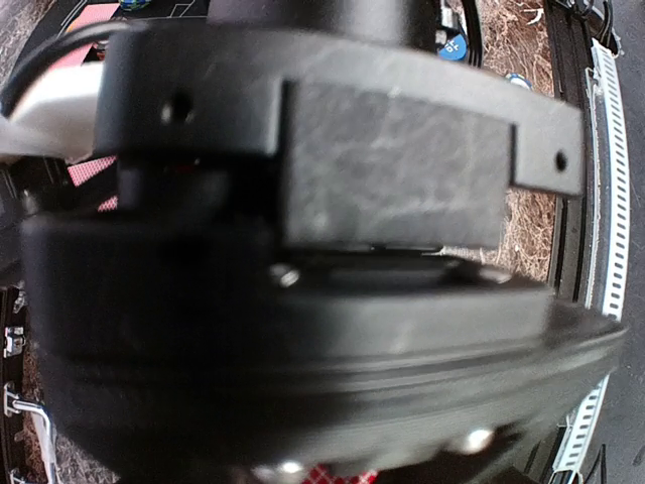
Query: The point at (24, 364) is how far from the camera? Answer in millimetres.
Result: 223 mm
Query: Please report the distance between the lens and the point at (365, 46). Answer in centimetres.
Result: 3.0 cm
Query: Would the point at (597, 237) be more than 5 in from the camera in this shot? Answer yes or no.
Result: yes
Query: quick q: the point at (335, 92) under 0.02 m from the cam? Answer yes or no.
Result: no
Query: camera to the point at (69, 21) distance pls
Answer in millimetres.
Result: 254 mm
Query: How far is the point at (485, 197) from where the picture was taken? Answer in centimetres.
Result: 3.6 cm
